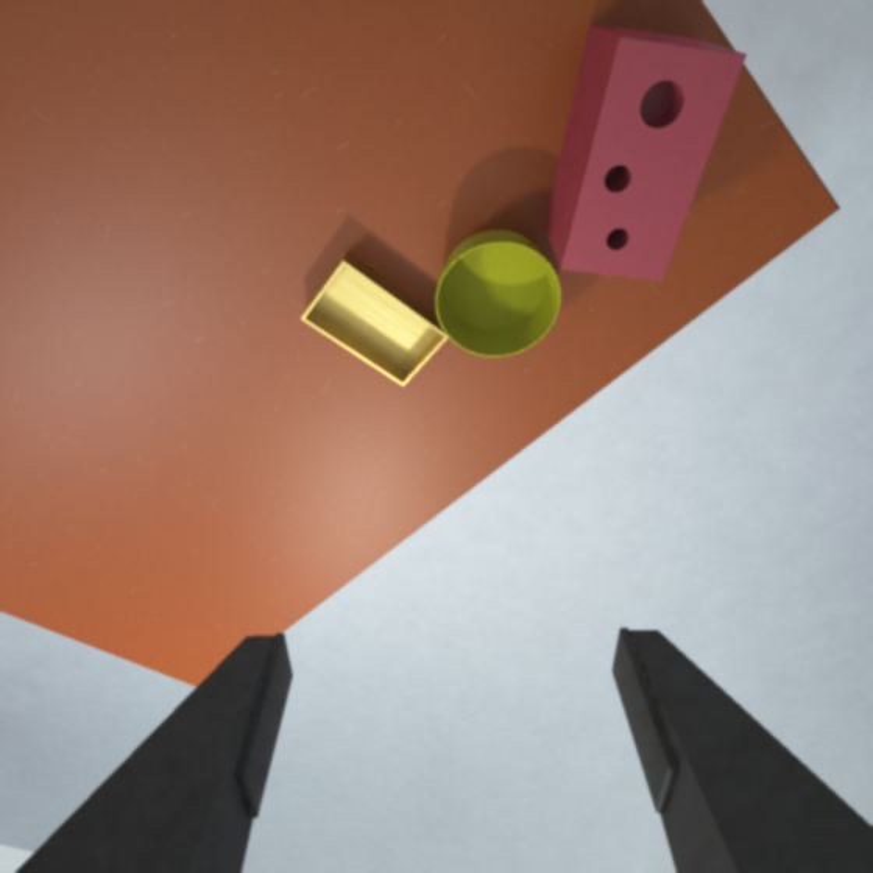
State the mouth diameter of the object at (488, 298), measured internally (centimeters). about 8 cm
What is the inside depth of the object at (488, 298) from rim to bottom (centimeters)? about 3 cm
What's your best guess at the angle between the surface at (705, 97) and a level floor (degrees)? about 0°
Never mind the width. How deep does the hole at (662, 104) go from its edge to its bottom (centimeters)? about 2 cm
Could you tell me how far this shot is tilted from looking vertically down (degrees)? about 39°
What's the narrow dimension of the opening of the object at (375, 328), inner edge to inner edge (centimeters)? about 5 cm
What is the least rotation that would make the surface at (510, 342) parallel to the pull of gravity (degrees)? about 6°
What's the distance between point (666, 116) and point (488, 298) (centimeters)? about 16 cm
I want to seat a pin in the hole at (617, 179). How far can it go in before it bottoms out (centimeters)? about 3 cm
